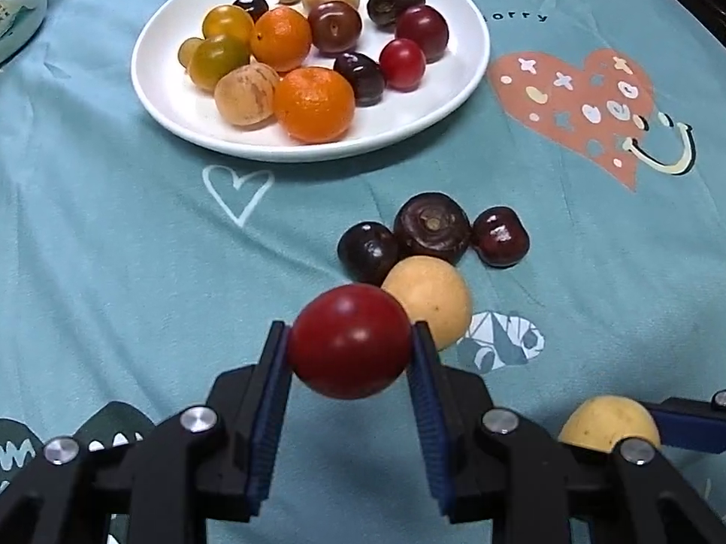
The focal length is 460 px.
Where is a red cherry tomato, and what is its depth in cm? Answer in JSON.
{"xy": [403, 62], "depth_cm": 28.2}
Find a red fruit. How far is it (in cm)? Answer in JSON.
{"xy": [349, 340], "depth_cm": 10.4}
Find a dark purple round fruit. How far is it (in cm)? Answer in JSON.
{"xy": [499, 235], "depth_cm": 23.1}
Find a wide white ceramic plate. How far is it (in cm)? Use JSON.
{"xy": [165, 89], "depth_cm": 29.4}
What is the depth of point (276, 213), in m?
0.255
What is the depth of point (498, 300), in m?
0.233
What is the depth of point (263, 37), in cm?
28.7
